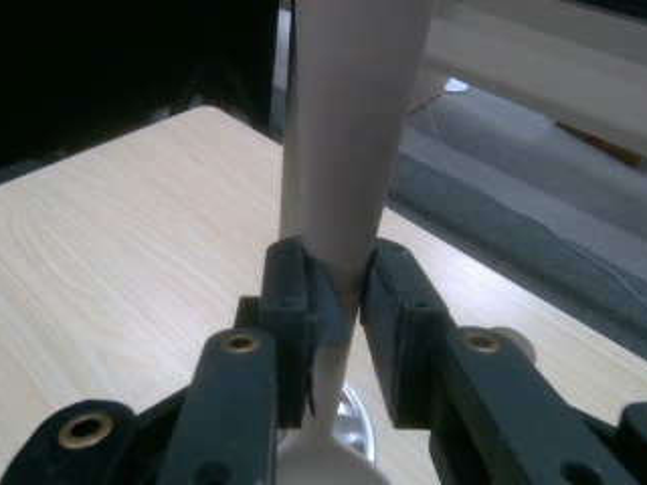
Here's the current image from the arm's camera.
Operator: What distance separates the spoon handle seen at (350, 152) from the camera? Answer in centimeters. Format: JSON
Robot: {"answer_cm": 7.5}
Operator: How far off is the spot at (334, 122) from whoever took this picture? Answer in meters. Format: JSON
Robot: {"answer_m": 0.072}
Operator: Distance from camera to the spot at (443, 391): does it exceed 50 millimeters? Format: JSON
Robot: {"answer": true}
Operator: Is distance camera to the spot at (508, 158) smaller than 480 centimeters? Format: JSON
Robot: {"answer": true}
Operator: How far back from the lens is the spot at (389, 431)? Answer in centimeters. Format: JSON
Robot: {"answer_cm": 36.0}
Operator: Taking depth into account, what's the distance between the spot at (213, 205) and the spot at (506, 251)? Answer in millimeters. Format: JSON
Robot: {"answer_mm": 1407}
